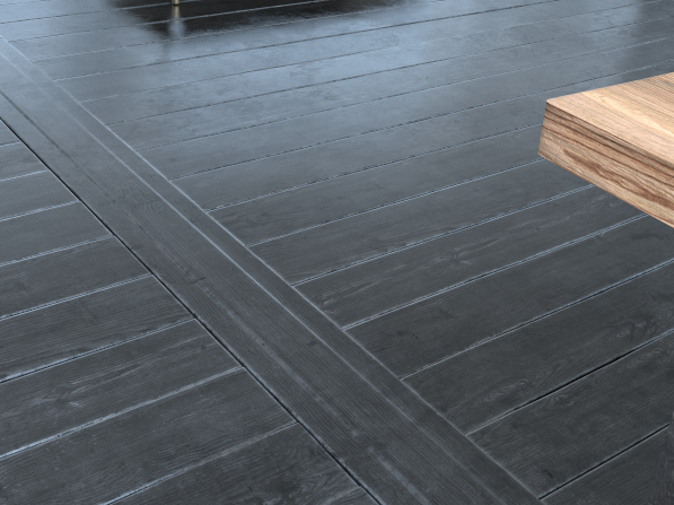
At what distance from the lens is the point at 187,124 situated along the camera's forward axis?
8.61 ft

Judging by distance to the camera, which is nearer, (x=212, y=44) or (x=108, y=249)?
(x=108, y=249)

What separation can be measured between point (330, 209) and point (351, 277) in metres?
0.29

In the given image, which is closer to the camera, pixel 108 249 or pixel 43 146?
pixel 108 249

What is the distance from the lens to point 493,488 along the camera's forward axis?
1.54m

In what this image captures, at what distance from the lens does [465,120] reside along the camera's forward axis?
278cm

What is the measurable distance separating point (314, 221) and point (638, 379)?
794 millimetres

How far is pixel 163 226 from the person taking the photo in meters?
2.15

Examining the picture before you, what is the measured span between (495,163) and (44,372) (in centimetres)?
129

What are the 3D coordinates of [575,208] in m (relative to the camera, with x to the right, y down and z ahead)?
(0.57, -0.11, 2.36)

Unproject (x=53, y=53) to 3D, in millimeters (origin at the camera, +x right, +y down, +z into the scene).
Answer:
(-842, -594, 3000)

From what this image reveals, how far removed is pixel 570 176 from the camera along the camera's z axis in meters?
2.50

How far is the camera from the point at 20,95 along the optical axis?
8.86 ft

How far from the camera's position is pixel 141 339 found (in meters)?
1.82

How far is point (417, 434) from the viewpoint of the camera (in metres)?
1.63

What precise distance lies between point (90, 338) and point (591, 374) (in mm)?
901

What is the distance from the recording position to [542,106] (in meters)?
2.90

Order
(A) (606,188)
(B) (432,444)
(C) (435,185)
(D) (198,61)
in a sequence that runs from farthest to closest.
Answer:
(D) (198,61)
(C) (435,185)
(B) (432,444)
(A) (606,188)

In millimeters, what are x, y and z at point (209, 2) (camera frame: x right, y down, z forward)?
(-454, -890, 3536)

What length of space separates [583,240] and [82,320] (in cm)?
109

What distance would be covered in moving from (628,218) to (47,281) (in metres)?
1.31

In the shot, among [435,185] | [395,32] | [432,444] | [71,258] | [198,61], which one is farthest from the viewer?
[395,32]

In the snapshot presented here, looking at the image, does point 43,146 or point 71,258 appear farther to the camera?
point 43,146
